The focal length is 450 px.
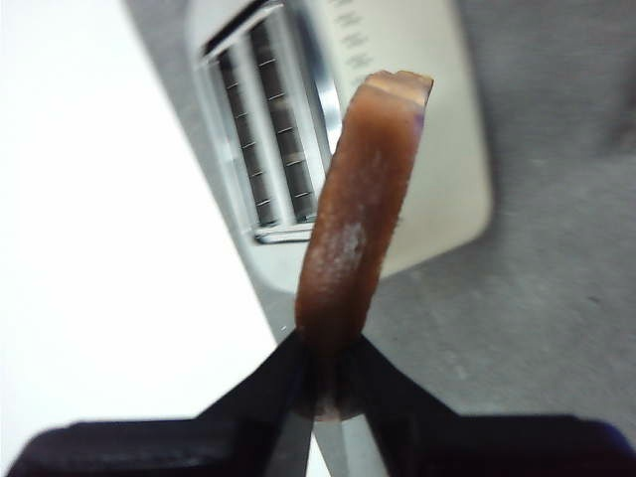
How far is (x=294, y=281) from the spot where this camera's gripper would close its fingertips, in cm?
23.6

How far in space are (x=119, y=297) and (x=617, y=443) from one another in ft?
2.286

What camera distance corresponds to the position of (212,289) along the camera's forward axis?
0.746 metres

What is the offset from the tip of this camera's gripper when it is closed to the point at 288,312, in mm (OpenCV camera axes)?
(-60, 89, 604)

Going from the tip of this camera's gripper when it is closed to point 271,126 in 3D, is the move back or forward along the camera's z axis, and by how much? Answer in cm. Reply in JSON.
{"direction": "forward", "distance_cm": 19.7}

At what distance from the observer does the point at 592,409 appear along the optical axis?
38.7 centimetres

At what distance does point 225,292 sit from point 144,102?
355 mm

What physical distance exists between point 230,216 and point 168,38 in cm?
30.8

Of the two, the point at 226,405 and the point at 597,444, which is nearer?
the point at 597,444

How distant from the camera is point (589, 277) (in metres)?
0.364

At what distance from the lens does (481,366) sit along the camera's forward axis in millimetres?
465

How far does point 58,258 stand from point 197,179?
251 millimetres

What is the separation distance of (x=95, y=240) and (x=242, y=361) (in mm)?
290

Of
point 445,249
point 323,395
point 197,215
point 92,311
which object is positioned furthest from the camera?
point 197,215

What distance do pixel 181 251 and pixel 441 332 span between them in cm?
43.9

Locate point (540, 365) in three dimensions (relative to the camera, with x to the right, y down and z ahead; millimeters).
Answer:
(196, 116, 415)

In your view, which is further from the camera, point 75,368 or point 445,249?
point 75,368

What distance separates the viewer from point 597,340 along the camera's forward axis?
371mm

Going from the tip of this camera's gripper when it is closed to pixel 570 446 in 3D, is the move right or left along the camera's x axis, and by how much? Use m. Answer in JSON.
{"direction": "right", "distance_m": 0.027}

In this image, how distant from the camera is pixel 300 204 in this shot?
0.326 m

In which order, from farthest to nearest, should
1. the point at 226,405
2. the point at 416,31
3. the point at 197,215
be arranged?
1. the point at 197,215
2. the point at 416,31
3. the point at 226,405

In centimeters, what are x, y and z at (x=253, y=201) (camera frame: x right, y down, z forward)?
(-6.1, -3.2, 38.4)

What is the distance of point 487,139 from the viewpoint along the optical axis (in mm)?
401

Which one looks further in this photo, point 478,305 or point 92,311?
point 92,311

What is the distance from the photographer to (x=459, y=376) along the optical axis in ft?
1.612

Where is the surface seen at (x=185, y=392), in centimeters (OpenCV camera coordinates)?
(-20.8, 22.7, 67.2)

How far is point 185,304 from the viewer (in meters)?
0.712
